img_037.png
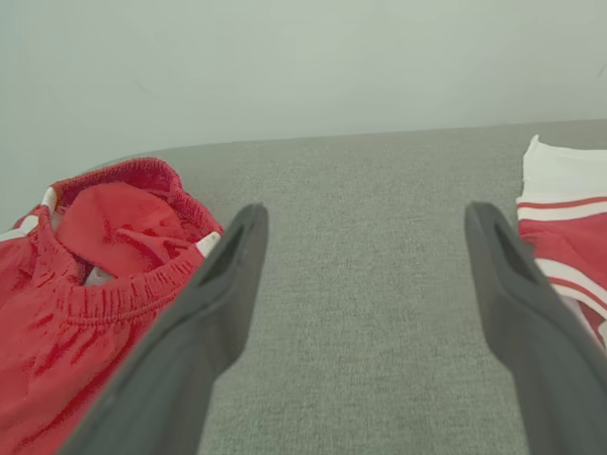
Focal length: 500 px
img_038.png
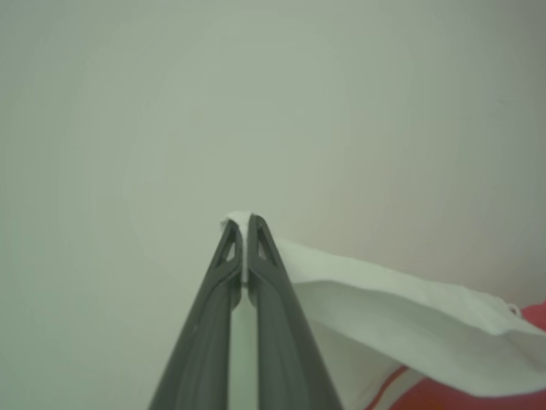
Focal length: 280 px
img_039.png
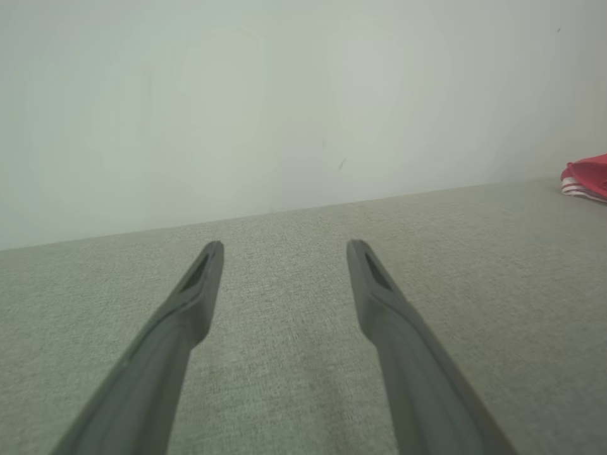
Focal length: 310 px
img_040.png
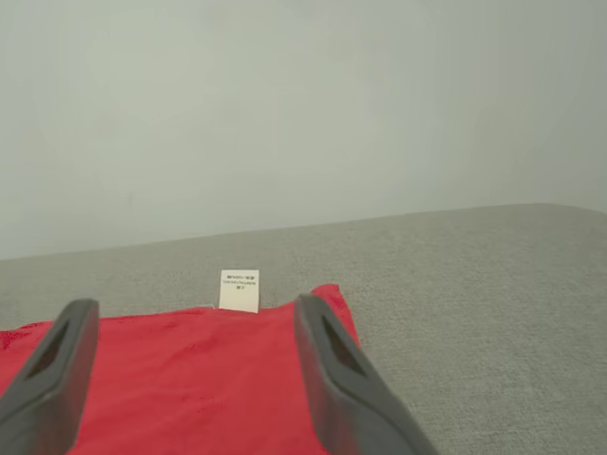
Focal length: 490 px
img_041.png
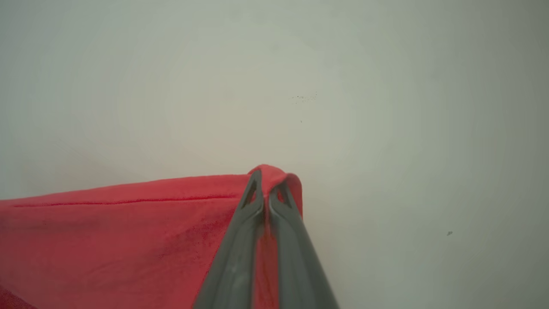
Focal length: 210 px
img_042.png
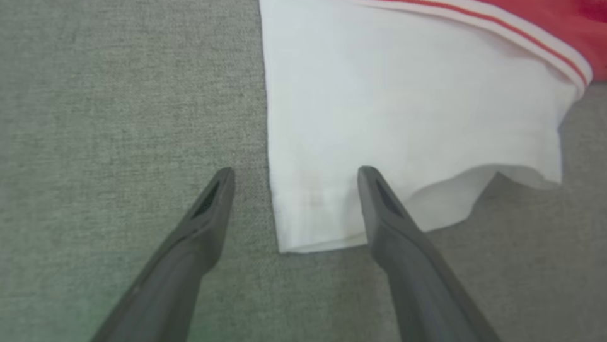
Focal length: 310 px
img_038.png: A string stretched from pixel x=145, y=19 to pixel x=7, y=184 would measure 0.24m.
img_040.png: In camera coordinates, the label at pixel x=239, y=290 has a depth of 0.32m.
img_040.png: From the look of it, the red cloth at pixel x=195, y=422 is 0.23m from the camera.
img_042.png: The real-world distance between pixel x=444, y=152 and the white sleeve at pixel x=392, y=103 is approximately 0.03m.
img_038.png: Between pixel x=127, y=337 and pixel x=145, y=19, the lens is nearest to pixel x=127, y=337.
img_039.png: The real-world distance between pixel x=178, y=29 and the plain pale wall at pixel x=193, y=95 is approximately 0.08m.
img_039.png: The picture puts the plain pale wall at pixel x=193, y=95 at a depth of 0.40m.
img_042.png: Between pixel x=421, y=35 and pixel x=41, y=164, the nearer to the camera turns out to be pixel x=41, y=164.
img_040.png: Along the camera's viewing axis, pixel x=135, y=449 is 0.22m out.
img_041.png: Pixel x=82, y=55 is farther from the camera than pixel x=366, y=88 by 0.09m.
